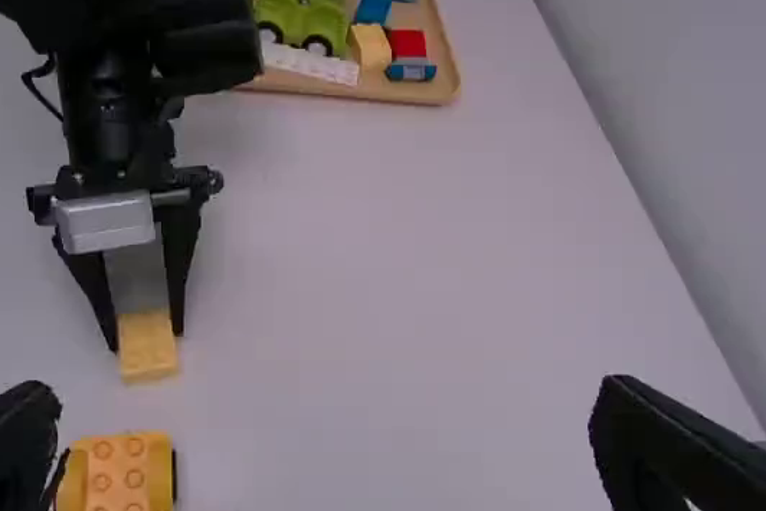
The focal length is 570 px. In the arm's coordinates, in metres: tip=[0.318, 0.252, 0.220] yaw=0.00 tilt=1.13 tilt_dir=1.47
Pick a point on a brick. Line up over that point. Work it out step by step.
Brick: at (147, 347)
Spot straight below the gripper: below the image
Gap right in the image ≈ -0.062 m
Gap up in the image ≈ 0.111 m
Image right, in the arm's axes = (cos(yaw), sin(yaw)) = (cos(0.00), sin(0.00)) = (1.000, 0.000)
Image up, in the arm's axes = (-sin(yaw), cos(yaw)) = (0.000, 1.000)
Move = gap right * image right + gap up * image up = -0.062 * (1.000, 0.000) + 0.111 * (0.000, 1.000) = (-0.062, 0.111) m
Goal = tip + move = (0.318, 0.252) + (-0.062, 0.111) = (0.256, 0.363) m
Length of the move = sqrt((-0.062)^2 + 0.111^2) = 0.127 m
Lined up to begin with (within 0.02 m)? 0.127 >= 0.02, so no
